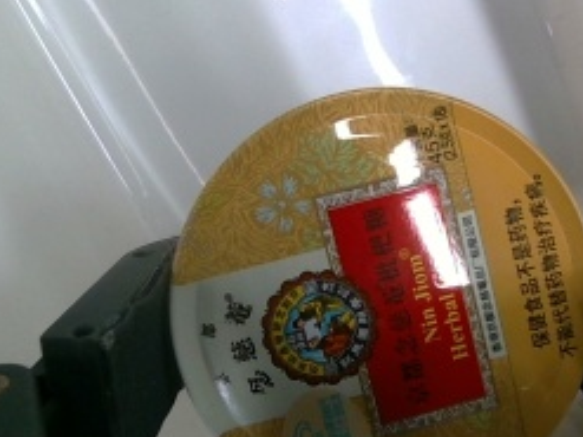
- Pixel <234, 405> is how far from the round yellow candy tin at <378, 301>? Reply in plain English.
- Between the round yellow candy tin at <378, 301> and pixel <234, 405>, the distance is 0.025 metres.
- What's the straight distance from pixel <418, 256> over to pixel <352, 124>? Reply in plain English.
- The distance of pixel <418, 256> from pixel <352, 124> is about 0.020 metres.
- Distance of pixel <156, 270> relative to pixel <430, 298>? Reply in plain English.
- Pixel <430, 298> and pixel <156, 270> sit about 0.042 metres from each other.
